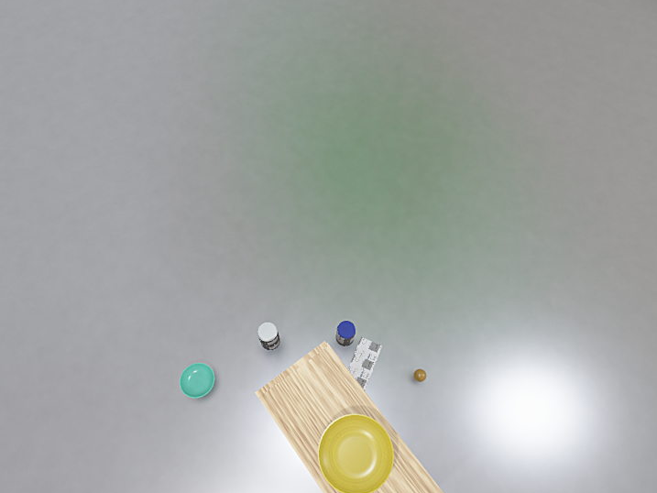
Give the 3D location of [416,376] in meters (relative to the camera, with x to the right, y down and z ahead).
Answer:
(0.290, 0.427, 1.543)

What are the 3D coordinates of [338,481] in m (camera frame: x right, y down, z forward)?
(0.025, 0.576, 1.143)

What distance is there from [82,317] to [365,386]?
100.9 cm

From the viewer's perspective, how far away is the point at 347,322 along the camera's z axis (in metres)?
1.55

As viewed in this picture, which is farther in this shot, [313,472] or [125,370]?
[125,370]

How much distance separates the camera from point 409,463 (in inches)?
46.46

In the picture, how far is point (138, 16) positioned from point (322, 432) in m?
2.17

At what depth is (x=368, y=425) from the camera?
1201mm

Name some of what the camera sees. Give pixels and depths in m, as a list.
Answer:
- jar [345,333]: 1.534 m
- can [268,335]: 1.507 m
- bowl [197,380]: 1.555 m

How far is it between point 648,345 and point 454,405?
0.73 metres

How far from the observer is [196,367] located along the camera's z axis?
156.5cm

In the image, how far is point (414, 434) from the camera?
1.49 metres

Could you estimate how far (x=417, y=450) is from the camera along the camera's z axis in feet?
4.83

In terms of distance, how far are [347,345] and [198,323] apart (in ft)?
1.73

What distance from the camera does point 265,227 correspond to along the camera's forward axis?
1824 mm

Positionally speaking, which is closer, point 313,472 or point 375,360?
point 313,472

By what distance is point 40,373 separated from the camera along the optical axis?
156.1cm
